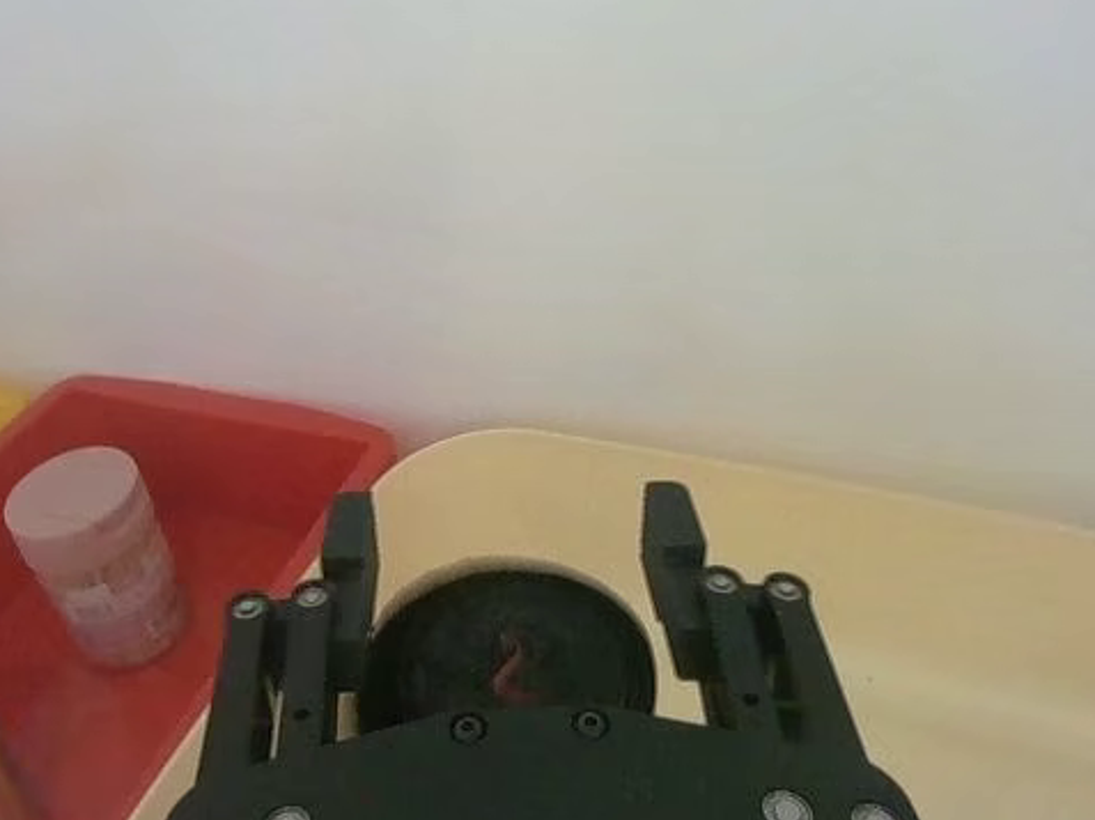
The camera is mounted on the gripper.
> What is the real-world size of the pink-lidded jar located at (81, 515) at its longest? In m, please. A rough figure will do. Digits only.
0.09
